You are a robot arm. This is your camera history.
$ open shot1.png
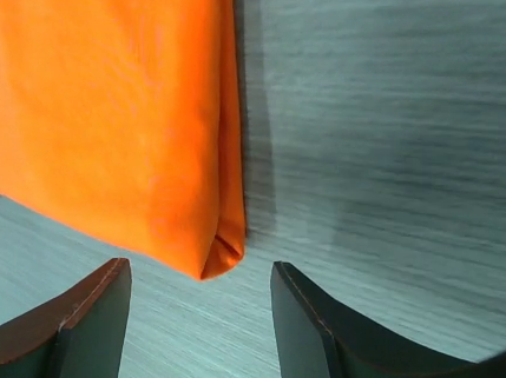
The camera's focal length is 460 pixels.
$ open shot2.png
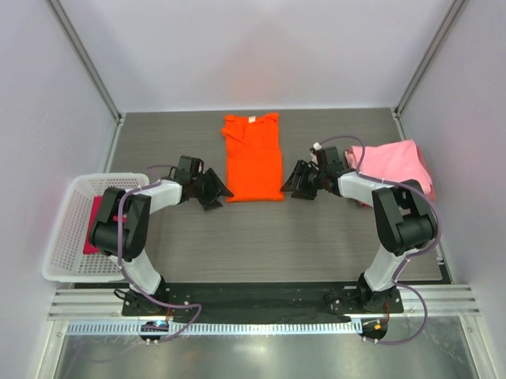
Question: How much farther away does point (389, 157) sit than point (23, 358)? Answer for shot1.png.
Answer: 8 cm

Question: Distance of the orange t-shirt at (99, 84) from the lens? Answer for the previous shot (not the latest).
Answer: 18 cm

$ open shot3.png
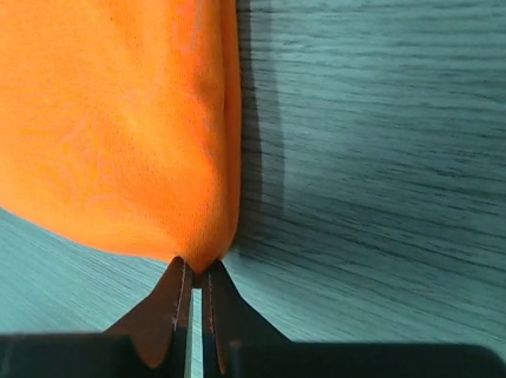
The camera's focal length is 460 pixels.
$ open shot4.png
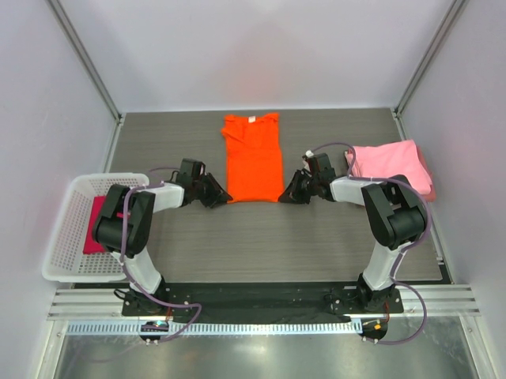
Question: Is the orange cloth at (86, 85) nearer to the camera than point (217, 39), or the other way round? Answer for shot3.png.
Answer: point (217, 39)

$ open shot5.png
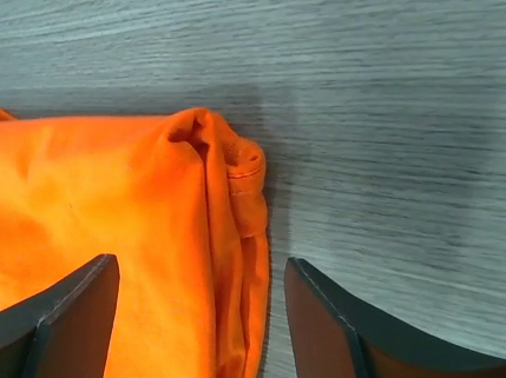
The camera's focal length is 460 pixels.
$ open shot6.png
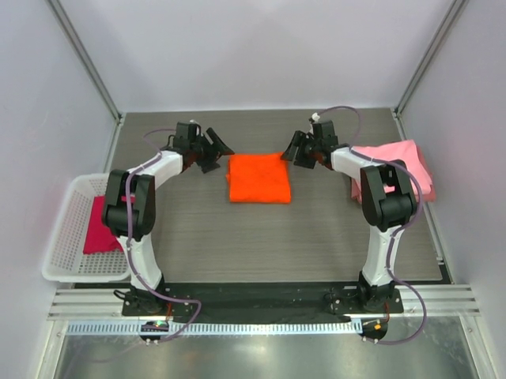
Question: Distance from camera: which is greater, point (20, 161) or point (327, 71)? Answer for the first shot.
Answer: point (20, 161)

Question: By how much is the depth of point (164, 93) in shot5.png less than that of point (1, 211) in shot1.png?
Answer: 13 cm

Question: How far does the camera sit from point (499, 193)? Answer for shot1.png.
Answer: 12 cm

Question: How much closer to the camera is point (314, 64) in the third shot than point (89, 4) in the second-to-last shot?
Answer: 10 cm

